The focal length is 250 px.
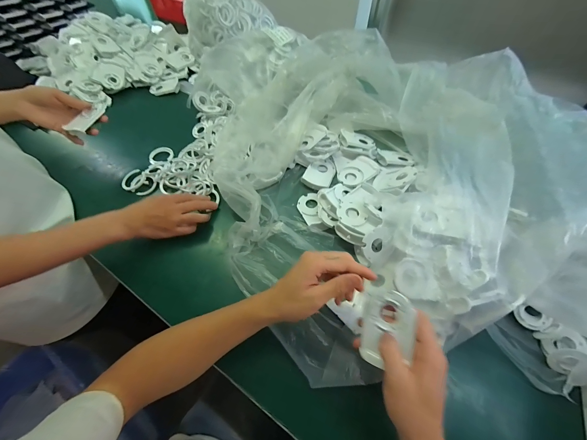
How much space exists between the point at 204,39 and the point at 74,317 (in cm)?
77.9

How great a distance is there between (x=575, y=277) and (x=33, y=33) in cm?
150.9

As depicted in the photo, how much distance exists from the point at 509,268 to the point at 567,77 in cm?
186.8

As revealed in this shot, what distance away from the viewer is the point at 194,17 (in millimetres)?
704

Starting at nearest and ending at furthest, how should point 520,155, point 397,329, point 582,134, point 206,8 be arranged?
point 397,329 < point 520,155 < point 582,134 < point 206,8

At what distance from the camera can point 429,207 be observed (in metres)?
0.39

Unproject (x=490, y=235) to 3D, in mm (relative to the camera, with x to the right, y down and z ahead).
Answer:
(270, 21, 349)

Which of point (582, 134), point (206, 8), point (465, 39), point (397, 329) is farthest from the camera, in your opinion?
point (465, 39)

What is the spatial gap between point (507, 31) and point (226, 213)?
2048 mm

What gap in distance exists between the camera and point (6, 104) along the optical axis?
1.482ft

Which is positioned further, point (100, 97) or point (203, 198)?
point (100, 97)

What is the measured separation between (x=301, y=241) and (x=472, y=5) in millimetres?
2056

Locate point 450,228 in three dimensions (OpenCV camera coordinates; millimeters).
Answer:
(223, 12, 362)

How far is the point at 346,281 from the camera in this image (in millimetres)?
285

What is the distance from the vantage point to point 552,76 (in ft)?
4.88

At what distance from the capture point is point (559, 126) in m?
0.56

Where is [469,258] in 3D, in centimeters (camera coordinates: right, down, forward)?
(23.2, 5.0, 33.5)

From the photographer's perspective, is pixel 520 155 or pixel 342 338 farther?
pixel 520 155

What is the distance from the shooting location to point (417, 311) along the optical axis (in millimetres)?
277

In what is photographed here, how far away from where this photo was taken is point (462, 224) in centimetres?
35.8

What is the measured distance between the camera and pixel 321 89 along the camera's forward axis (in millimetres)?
543

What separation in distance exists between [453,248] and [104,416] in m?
0.46

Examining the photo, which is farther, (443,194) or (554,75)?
(554,75)
